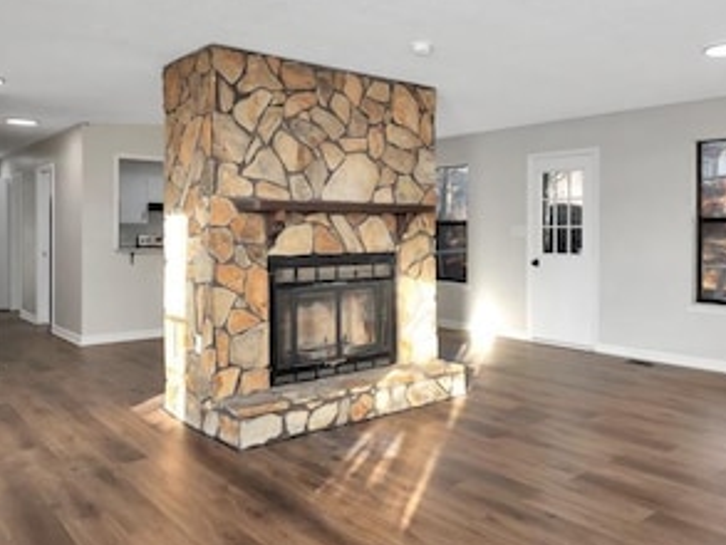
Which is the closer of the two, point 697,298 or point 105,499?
point 105,499

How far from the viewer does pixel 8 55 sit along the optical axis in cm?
458

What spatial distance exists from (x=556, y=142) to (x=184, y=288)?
160 inches

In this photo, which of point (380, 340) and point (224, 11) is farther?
point (380, 340)

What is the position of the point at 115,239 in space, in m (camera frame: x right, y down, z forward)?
(-2.57, -0.39, 7.74)

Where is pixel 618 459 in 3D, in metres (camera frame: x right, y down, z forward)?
(1.39, 1.00, 3.53)

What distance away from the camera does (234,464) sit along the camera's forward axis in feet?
12.3

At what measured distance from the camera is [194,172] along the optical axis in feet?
14.3

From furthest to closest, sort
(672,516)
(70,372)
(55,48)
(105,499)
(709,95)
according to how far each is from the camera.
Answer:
(70,372)
(709,95)
(55,48)
(105,499)
(672,516)

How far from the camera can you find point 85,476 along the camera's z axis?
3.68 meters

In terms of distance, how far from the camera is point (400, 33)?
3.75 meters

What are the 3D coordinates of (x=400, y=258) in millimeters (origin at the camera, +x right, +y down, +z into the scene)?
(307, -111, 5039)

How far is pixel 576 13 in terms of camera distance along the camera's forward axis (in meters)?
3.27

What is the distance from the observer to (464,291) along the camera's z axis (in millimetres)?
7988

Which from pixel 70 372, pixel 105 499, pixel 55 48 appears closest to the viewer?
pixel 105 499

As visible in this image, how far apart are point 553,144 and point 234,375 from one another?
414 cm

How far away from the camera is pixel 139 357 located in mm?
6863

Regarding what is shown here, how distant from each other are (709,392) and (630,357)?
1.30 m

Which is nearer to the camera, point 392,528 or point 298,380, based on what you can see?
point 392,528

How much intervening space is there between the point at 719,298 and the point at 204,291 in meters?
4.20

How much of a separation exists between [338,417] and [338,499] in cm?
112

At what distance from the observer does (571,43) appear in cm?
383

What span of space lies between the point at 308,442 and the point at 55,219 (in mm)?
5725
